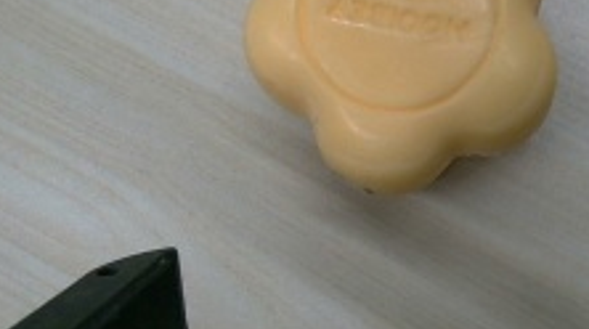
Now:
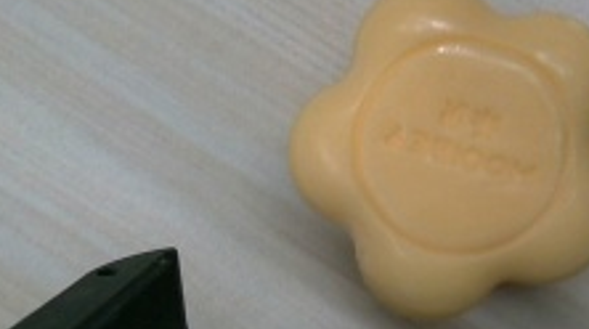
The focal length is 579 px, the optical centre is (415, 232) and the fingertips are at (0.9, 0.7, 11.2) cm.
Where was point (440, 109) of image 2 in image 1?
out of view
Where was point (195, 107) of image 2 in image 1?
[169, 35]
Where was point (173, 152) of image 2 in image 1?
[152, 79]
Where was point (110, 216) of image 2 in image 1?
[99, 145]
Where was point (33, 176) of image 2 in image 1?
[26, 114]
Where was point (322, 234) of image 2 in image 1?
[292, 142]
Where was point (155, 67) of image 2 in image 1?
[131, 2]
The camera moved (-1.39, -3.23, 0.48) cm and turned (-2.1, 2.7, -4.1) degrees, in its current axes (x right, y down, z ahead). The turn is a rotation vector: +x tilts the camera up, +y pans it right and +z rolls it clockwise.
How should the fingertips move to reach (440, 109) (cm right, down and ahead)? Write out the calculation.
Same point in image 1: out of view, so can't triangulate
Estimated depth ≈ 10.6 cm
Right of the camera = (x − centre x) × depth ÷ focal length = (440 − 415) × 10.6 ÷ 579 = 0.5 cm
Down from the camera = (y − centre y) × depth ÷ focal length = (109 − 232) × 10.6 ÷ 579 = -2.3 cm
Offset = (right, down, depth) − fingertips = (0.5, -2.3, 10.6) − (0.9, 0.7, 11.2) = (-0.4, -3.0, -0.6) cm
Between the fingers? no
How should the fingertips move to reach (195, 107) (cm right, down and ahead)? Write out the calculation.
Same point in image 1: (169, 35)
Lens distortion: small
Without the rotation = (169, 35) rotated by (2.1, -2.7, 4.1) degrees = (149, -12)
Parallax in y = -12 − 107 = -119 px
Pixels from centre = -12 − 232 = -244 px
Depth = (focal length × move down − pixels from centre × move ahead) ÷ parallax = (579 × (-3.23) − (-244) × 0.48) ÷ (-119) = (-1870.17 − (-117.12)) ÷ (-119) = -1753.05 ÷ (-119) = 14.7 cm
Right of the camera = (x − centre x) × depth ÷ focal length = (195 − 415) × 14.7 ÷ 579 = -5.6 cm
Down from the camera = (y − centre y) × depth ÷ focal length = (107 − 232) × 14.7 ÷ 579 = -3.2 cm
Offset = (right, down, depth) − fingertips = (-5.6, -3.2, 14.7) − (0.9, 0.7, 11.2) = (-6.5, -3.9, 3.5) cm
Between the fingers? no
